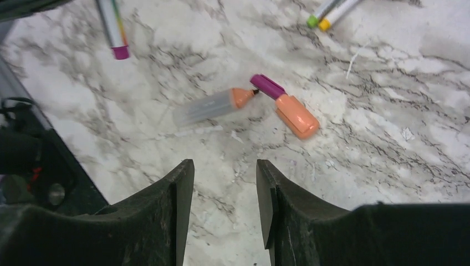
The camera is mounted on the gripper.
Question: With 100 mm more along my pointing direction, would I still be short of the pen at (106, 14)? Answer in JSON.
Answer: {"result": false}

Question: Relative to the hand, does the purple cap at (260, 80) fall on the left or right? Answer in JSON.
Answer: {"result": "right"}

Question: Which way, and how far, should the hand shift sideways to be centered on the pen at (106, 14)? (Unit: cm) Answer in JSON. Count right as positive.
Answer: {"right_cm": -6.2}

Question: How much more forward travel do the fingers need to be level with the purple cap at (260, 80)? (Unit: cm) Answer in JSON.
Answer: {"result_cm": 11.8}

